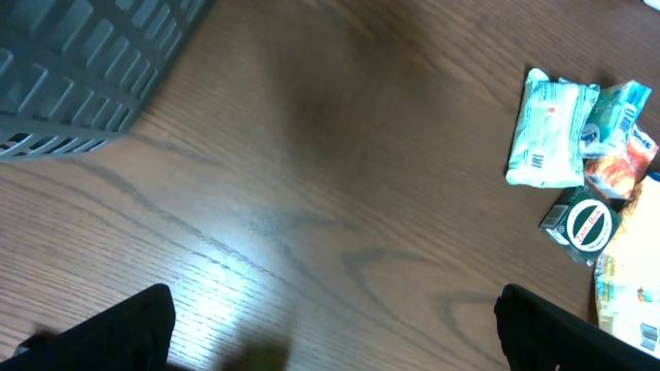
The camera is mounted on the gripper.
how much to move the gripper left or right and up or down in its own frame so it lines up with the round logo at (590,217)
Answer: 27.7 cm to the right, 11.5 cm down
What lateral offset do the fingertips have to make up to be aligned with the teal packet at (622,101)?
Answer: 28.9 cm to the right
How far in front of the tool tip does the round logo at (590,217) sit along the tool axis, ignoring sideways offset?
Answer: 23.5 cm
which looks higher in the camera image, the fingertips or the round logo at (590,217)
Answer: the round logo at (590,217)
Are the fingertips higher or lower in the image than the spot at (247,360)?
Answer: higher
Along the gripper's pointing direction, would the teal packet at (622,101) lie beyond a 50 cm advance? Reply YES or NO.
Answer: NO
